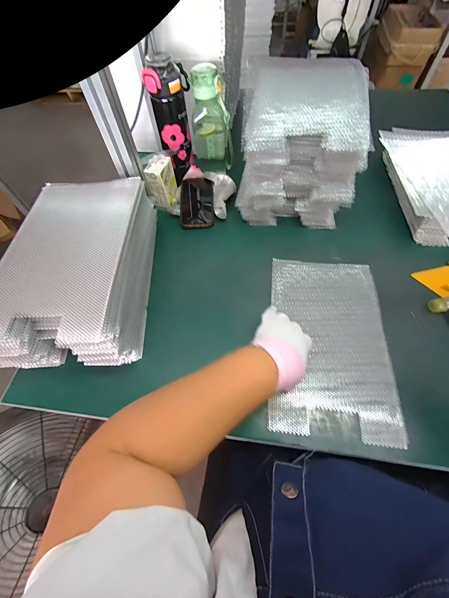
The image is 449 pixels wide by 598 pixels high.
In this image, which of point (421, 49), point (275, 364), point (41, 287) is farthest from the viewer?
point (421, 49)

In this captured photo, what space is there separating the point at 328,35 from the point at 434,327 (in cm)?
222.8

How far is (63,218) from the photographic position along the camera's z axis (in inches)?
19.38

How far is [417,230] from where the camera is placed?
52.7 centimetres

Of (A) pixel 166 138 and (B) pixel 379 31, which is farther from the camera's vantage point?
(B) pixel 379 31

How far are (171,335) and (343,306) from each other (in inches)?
13.05

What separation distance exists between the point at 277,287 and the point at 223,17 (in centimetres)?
55.8

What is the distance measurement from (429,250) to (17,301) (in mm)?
811

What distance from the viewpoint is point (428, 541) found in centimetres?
18.4

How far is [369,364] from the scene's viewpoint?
0.404 meters

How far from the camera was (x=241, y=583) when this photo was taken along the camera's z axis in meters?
0.163

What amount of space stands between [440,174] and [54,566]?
83.4 cm

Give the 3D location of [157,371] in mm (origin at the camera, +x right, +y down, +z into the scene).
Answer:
(-120, 130, 438)

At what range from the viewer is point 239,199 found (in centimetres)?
57.3

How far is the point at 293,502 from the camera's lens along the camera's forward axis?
0.666 ft

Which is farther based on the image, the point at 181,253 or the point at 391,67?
the point at 391,67

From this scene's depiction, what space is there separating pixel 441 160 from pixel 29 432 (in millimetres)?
1245

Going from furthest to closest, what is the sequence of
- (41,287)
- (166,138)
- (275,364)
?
(166,138), (41,287), (275,364)

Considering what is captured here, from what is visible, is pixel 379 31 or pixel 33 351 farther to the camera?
pixel 379 31

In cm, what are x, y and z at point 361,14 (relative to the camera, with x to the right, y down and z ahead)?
(89.0, -184.3, 157.9)

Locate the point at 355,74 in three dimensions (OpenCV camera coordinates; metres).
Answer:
(0.246, -0.421, 0.456)

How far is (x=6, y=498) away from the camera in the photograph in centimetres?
52.8

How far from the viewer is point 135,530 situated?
0.158m
